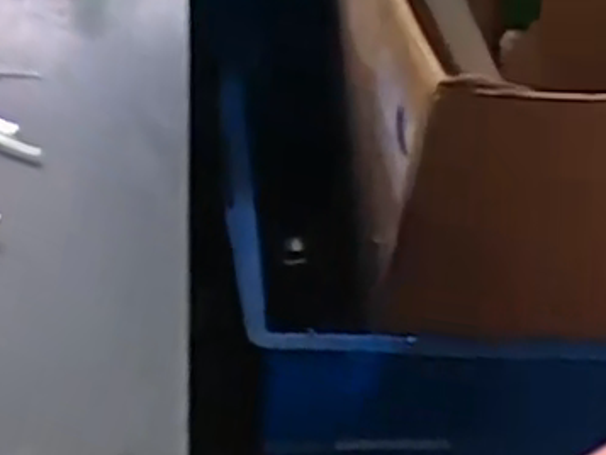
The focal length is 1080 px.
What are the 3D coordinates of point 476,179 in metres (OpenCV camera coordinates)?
(0.140, -0.039, 0.884)

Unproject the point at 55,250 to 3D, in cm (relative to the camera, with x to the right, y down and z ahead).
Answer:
(-16.8, 1.6, 72.6)

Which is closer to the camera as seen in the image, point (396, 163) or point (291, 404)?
point (396, 163)

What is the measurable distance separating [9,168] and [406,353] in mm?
456

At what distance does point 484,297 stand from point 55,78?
0.448 meters

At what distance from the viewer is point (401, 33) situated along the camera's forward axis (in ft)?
2.720

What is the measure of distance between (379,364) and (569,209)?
264mm

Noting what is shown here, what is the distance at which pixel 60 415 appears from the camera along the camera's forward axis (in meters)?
0.644

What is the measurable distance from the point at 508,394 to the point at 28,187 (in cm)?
56.7

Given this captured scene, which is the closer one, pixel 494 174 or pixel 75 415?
pixel 75 415

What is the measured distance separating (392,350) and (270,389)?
0.496 ft

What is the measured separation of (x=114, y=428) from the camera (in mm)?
639

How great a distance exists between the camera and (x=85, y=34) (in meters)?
0.848

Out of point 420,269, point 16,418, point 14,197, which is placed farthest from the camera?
point 420,269

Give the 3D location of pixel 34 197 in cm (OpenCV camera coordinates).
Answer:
(-18.6, -2.0, 74.1)

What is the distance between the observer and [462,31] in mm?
1145

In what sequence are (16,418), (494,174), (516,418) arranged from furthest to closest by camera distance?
1. (516,418)
2. (494,174)
3. (16,418)

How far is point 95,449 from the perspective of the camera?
0.623 m

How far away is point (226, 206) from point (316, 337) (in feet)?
0.584

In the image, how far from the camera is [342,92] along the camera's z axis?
117.4cm

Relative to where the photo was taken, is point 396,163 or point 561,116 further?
point 396,163

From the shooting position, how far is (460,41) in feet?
3.798

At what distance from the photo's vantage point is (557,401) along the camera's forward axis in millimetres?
1103
